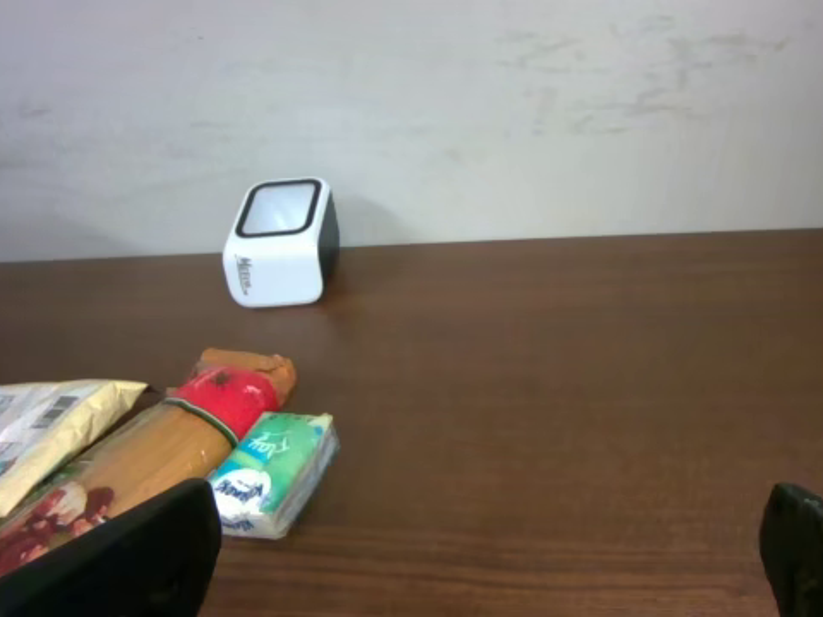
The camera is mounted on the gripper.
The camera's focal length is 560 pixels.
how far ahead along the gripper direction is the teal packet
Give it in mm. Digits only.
160
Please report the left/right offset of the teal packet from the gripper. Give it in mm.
left: 121
